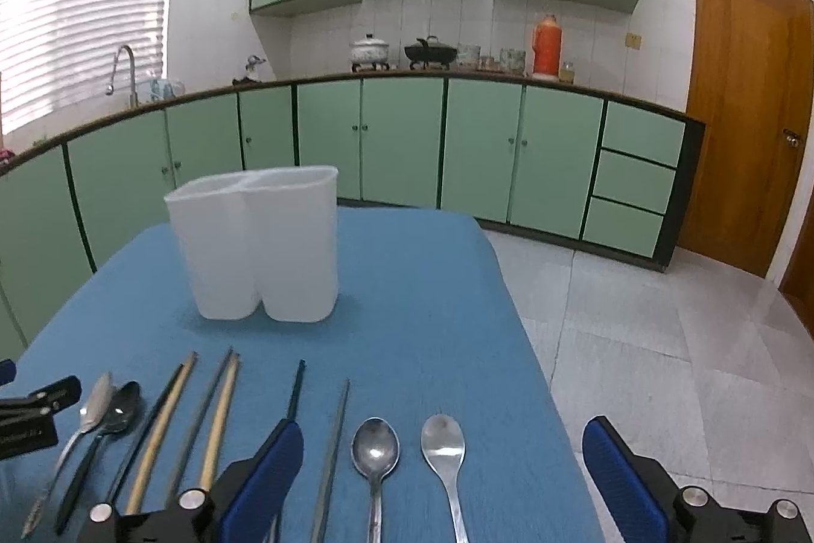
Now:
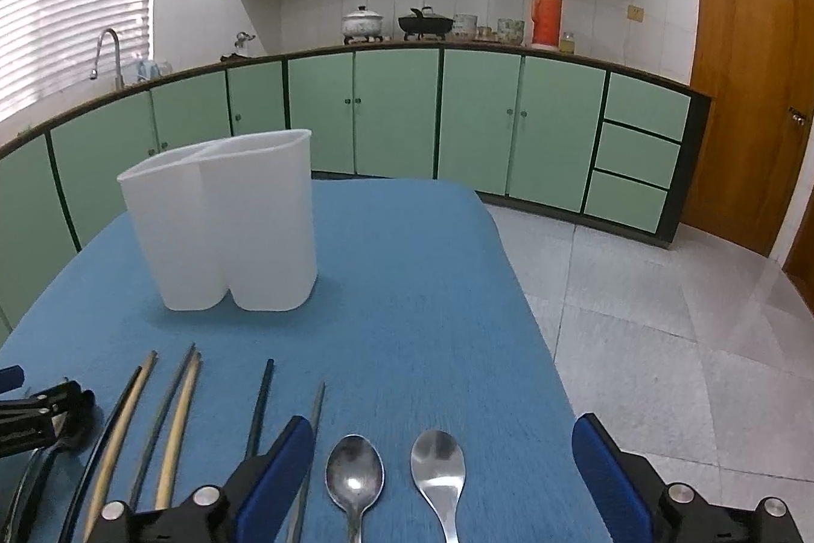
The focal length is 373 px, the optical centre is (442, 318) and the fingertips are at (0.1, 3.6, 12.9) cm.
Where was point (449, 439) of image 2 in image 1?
[452, 422]
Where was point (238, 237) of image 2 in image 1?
[274, 258]
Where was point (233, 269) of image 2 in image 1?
[266, 285]
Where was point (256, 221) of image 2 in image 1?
[291, 245]
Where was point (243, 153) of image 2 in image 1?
[282, 187]
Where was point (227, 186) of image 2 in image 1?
[266, 214]
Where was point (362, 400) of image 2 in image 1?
[381, 393]
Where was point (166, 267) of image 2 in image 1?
[205, 280]
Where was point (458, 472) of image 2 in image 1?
[459, 447]
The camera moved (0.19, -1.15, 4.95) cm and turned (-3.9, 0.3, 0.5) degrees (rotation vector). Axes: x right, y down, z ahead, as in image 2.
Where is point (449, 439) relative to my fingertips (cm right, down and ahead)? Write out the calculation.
In image 1: (452, 422)
Lens distortion: small
With the camera's turn undone = (452, 422) rotated by (3.9, -0.3, -0.5) degrees = (451, 395)
Parallax in y = 395 - 439 = -44 px
Pixels from centre = 395 - 318 = 77 px
Depth = (focal length * move down - pixels from centre * move ahead) / parallax = (373 * (-1.15) - 77 * 4.95) / (-44) = (-428.95 - 381.15) / (-44) = -810.1 / (-44) = 18.4 cm
Right of the camera ≈ 0.4 cm
Down from the camera ≈ 6.2 cm
From the fingertips = (right, down, depth) - fingertips = (0.4, 6.2, 18.4) - (0.1, 3.6, 12.9) = (0.3, 2.6, 5.5) cm
If I closed now, would that point be between the fingertips? no
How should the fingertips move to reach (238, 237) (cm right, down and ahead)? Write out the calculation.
In image 1: (274, 258)
Lens distortion: too large to triangulate
Depth ≈ 21.8 cm
Right of the camera ≈ -13.7 cm
Down from the camera ≈ -5.4 cm
From the fingertips = (right, down, depth) - fingertips = (-13.7, -5.4, 21.8) - (0.1, 3.6, 12.9) = (-13.8, -9.0, 8.9) cm
If I closed now, would that point be between the fingertips? no
